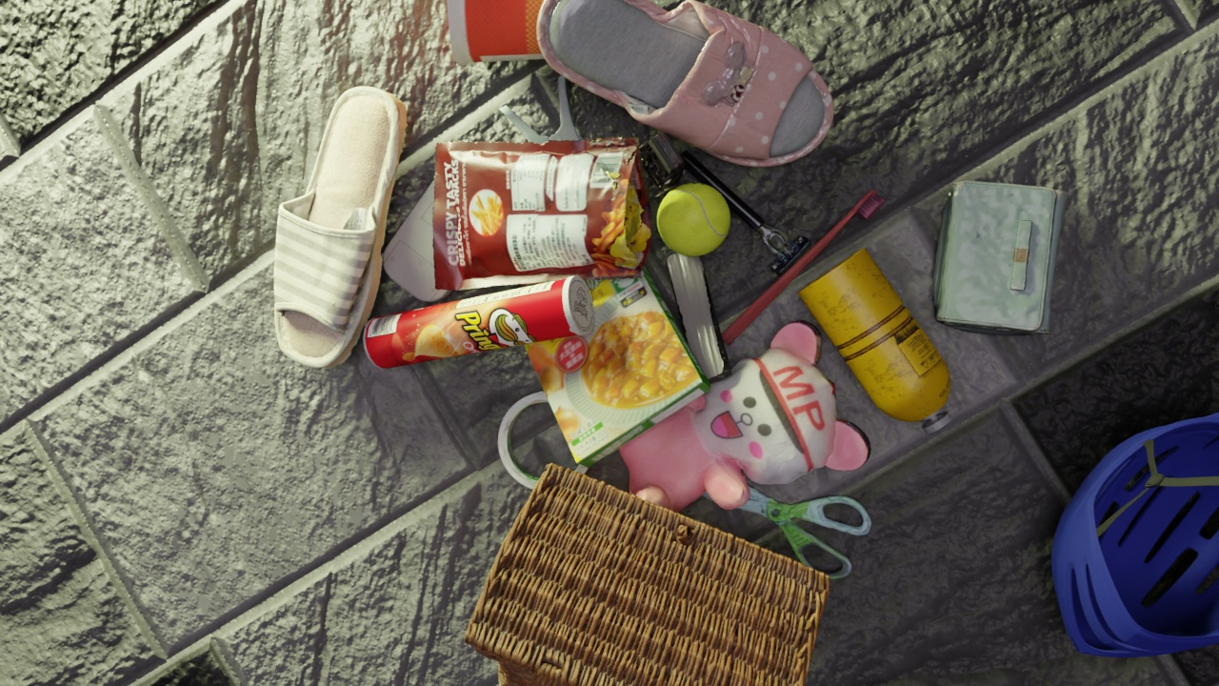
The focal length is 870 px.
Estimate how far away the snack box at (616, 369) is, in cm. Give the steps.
Opposite edges: (587, 279), (663, 419)
True size across the line of sight ~ 14.1 cm
Size in the image = sqrt((663 - 587)**2 + (419 - 279)**2) = 159 px
Distance from the camera = focal length * true size / size in the image = 870 * 14.1 / 159 = 77.2 cm
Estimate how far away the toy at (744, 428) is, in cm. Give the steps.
Opposite edges: (629, 485), (835, 389)
True size across the line of sight ~ 20.0 cm
Size in the image = sqrt((835 - 629)**2 + (485 - 389)**2) = 227 px
Distance from the camera = focal length * true size / size in the image = 870 * 20.0 / 227 = 76.7 cm
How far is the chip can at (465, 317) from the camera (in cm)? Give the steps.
Opposite edges: (363, 340), (593, 304)
True size across the line of sight ~ 21.0 cm
Size in the image = sqrt((593 - 363)**2 + (340 - 304)**2) = 233 px
Distance from the camera = focal length * true size / size in the image = 870 * 21.0 / 233 = 78.4 cm
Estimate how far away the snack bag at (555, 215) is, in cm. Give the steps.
Opposite edges: (432, 221), (649, 221)
True size across the line of sight ~ 19.3 cm
Size in the image = 649 - 432 = 217 px
Distance from the camera = focal length * true size / size in the image = 870 * 19.3 / 217 = 77.4 cm
